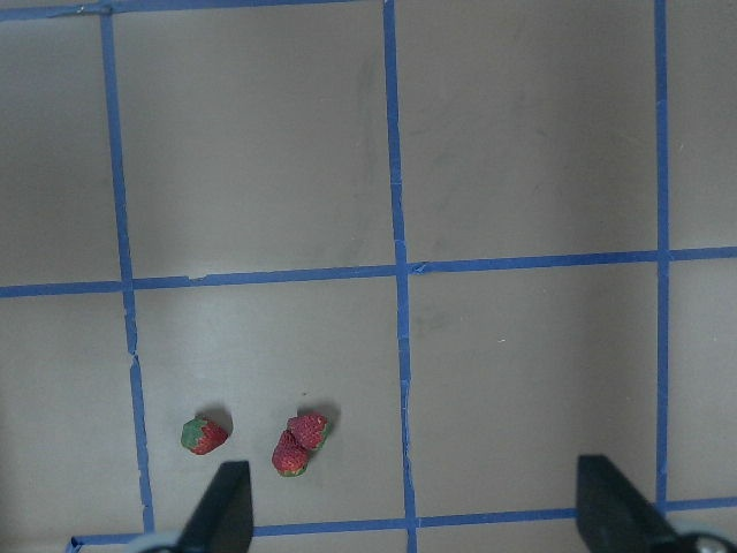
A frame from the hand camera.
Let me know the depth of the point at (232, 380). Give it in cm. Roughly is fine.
49 centimeters.
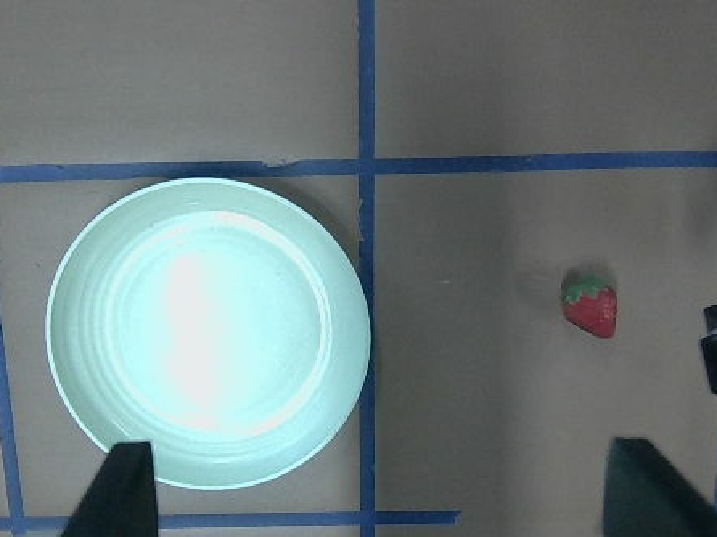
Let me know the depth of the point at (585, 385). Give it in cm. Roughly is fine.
50 centimeters.
